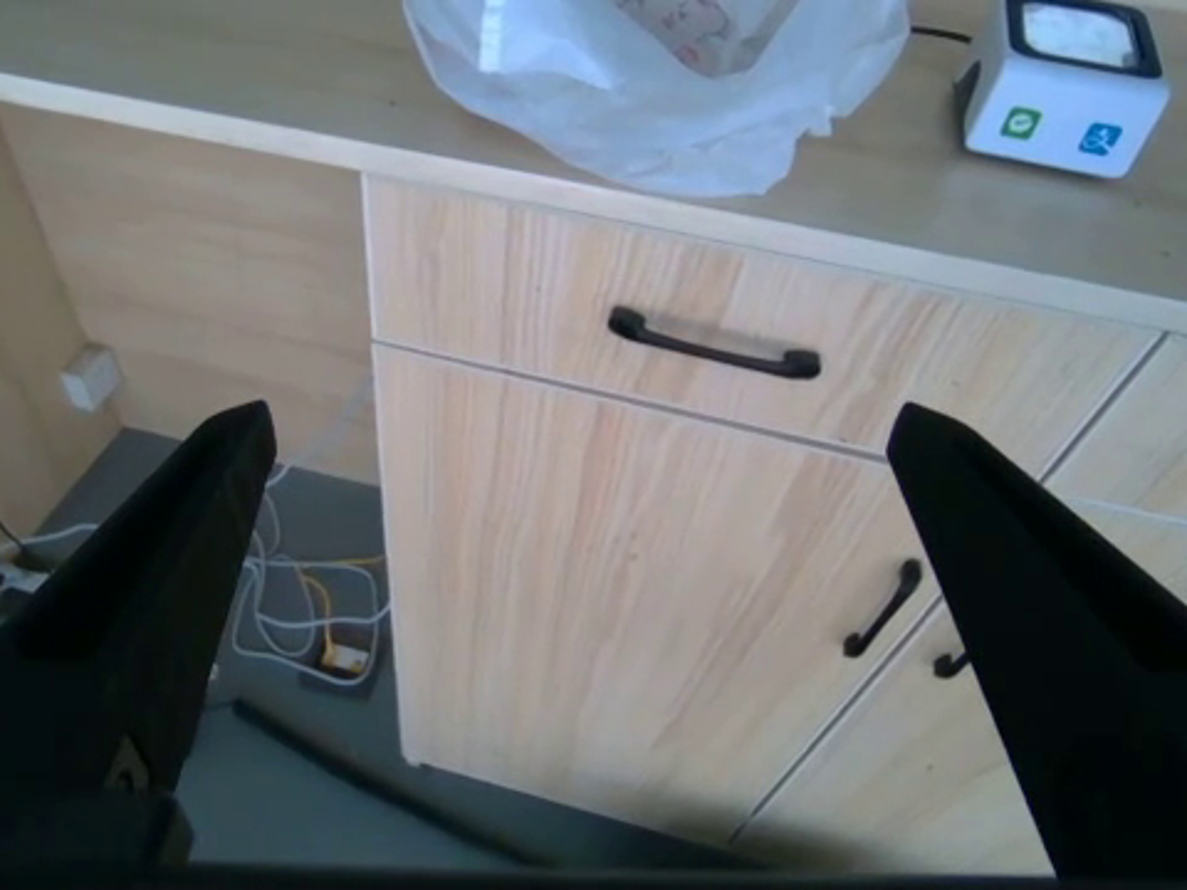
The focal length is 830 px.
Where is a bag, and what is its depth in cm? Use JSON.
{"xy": [668, 90], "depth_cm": 37.6}
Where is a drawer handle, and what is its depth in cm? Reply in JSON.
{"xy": [795, 367], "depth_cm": 48.9}
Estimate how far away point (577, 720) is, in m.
0.915
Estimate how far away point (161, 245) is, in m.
1.179
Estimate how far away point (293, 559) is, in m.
1.363
